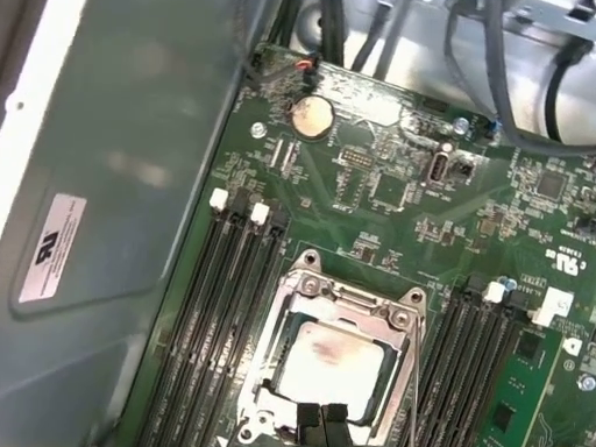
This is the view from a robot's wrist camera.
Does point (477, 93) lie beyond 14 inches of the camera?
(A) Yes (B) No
(B) No
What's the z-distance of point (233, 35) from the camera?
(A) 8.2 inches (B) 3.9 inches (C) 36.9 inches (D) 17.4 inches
(A) 8.2 inches
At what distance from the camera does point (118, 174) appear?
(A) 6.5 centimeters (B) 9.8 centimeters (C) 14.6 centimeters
(C) 14.6 centimeters
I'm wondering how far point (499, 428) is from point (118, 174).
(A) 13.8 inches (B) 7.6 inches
(B) 7.6 inches
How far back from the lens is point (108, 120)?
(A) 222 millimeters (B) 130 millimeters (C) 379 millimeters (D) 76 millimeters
(B) 130 millimeters
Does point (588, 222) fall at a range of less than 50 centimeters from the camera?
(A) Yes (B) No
(A) Yes
